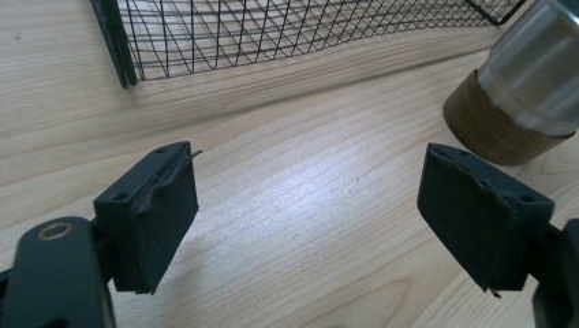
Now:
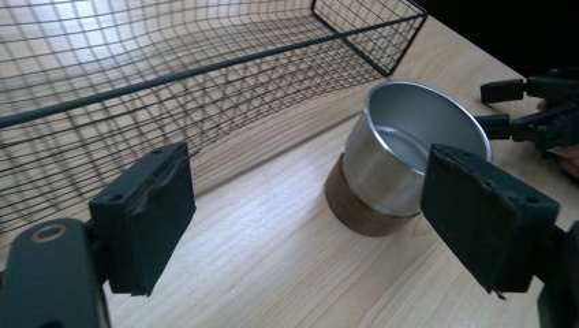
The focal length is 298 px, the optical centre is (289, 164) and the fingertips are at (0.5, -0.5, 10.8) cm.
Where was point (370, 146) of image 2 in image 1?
[555, 33]
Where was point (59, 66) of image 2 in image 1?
out of view
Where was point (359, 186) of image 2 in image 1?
[512, 91]
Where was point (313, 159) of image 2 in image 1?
[429, 83]
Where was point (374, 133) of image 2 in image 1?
[568, 14]
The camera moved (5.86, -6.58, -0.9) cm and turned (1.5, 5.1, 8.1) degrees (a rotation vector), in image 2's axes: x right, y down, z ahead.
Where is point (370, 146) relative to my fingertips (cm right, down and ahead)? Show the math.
In image 1: (555, 33)
Lens distortion: small
Corrected for the turn = (555, 33) rotated by (-1.5, -5.1, -8.1) degrees = (490, 19)
Shift in y = 19 - 146 = -127 px
Pixels from centre = 19 - 164 = -145 px
Depth = (focal length * move down - pixels from centre * move ahead) / shift = (298 * (-6.58) - (-145) * (-0.9)) / (-127) = (-1960.84 - 130.5) / (-127) = -2091.34 / (-127) = 16.5 cm
Right of the camera = (x - centre x) * depth / focal length = (370 - 289) * 16.5 / 298 = 4.5 cm
Down from the camera = (y - centre y) * depth / focal length = (146 - 164) * 16.5 / 298 = -1.0 cm
From the fingertips = (right, down, depth) - fingertips = (4.5, -1.0, 16.5) - (0.5, -0.5, 10.8) = (4.0, -0.5, 5.7) cm
If I closed now, would that point be between the fingertips? no
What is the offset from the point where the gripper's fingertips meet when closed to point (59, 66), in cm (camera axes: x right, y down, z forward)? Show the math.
In image 1: out of view, so can't triangulate
Depth by eye: about 24.6 cm
Right of the camera: about -19.3 cm
Down from the camera: about -8.2 cm
From the fingertips = (right, down, depth) - fingertips = (-19.3, -8.2, 24.6) - (0.5, -0.5, 10.8) = (-19.8, -7.7, 13.8) cm
If I closed now, would that point be between the fingertips? no
